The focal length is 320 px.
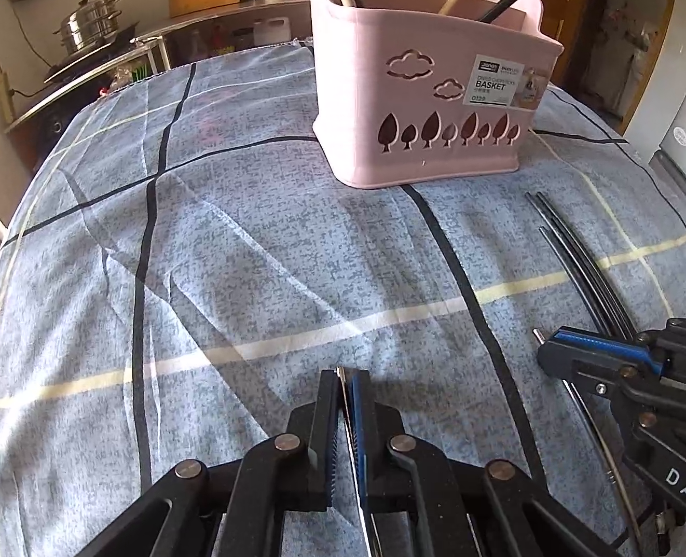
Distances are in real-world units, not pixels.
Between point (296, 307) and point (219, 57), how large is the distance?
43.3 centimetres

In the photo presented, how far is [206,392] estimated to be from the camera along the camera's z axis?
0.388ft

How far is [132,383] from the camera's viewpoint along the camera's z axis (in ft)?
0.387

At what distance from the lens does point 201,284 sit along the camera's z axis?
147mm

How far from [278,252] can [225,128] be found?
0.473ft

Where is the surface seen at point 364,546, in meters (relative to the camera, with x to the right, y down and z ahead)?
(0.007, 0.098, 0.086)

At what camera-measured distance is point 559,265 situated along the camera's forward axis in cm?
15.9

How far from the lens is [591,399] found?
115 mm

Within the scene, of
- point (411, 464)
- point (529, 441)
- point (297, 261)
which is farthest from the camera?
point (297, 261)

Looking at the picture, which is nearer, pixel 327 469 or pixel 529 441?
pixel 327 469

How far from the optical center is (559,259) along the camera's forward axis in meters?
0.161

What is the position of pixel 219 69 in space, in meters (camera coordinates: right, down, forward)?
(-0.159, -0.272, 0.326)

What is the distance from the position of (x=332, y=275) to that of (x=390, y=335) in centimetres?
4.0

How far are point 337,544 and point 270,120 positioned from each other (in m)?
0.274

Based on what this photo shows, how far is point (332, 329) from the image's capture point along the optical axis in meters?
0.136

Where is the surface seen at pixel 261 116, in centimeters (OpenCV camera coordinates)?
(-6.8, -13.6, 23.7)

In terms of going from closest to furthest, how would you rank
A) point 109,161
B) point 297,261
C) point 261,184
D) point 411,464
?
1. point 411,464
2. point 297,261
3. point 261,184
4. point 109,161

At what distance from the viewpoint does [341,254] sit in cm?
15.7

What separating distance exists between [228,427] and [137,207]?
15.9 cm

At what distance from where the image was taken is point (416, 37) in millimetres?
117

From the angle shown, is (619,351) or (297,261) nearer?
(619,351)

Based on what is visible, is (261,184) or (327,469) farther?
(261,184)
